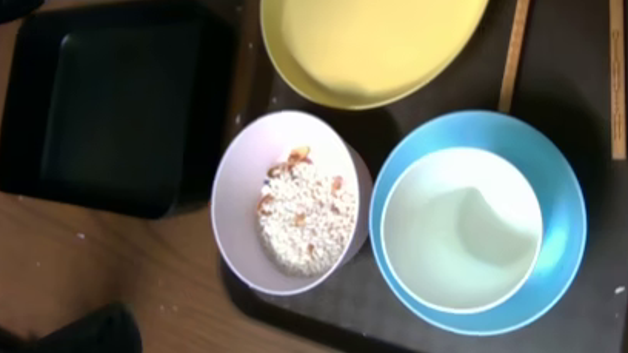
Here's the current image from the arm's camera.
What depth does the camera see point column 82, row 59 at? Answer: approx. 0.552 metres
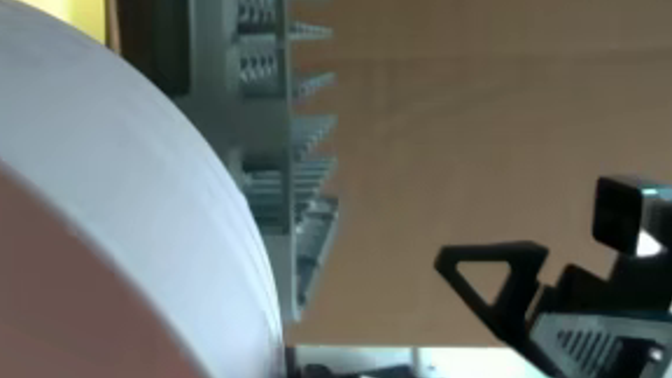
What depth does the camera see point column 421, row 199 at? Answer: approx. 1.076 metres
